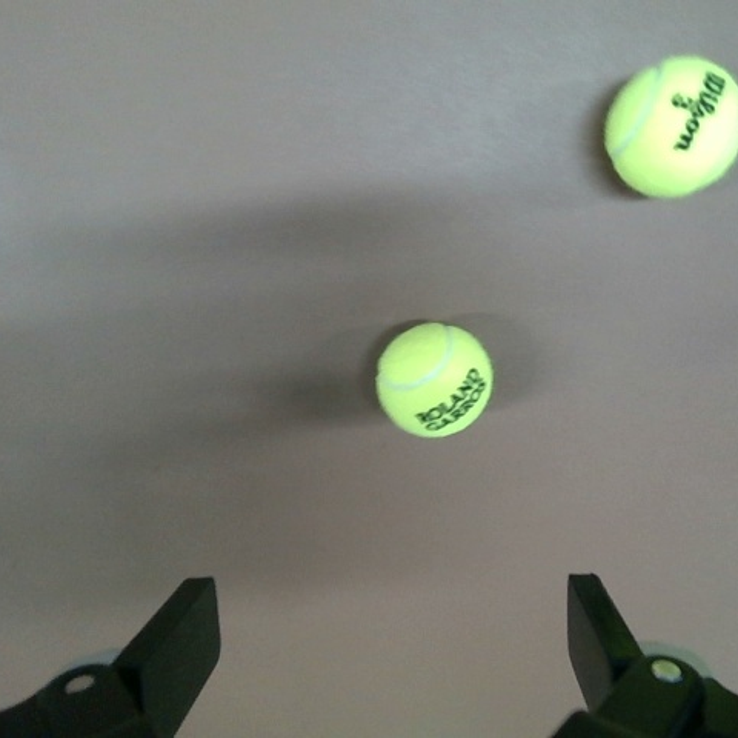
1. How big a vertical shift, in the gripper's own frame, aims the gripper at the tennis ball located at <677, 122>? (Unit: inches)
up by 6.6 in
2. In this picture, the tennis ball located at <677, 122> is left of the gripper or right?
right
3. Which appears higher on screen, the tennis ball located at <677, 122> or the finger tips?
the tennis ball located at <677, 122>
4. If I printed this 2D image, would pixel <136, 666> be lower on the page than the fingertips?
yep
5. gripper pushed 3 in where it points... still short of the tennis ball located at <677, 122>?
yep
